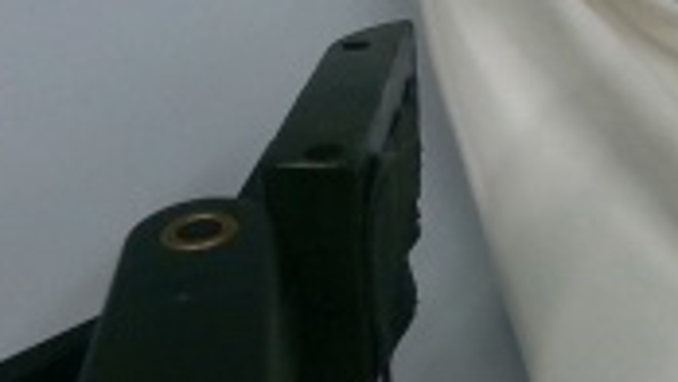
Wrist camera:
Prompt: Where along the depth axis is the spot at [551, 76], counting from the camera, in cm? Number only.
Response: 14.9

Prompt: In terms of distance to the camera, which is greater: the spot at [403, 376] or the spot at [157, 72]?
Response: spot at [157, 72]

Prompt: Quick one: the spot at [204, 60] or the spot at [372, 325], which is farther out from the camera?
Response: spot at [204, 60]

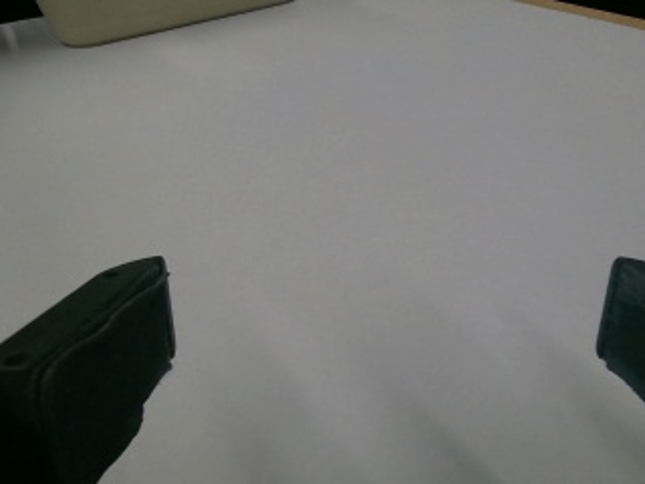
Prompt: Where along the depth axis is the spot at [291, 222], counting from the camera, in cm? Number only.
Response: 19.3

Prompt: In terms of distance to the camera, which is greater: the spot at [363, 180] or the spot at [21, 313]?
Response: spot at [363, 180]

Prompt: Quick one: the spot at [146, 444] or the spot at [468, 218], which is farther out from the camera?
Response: spot at [468, 218]

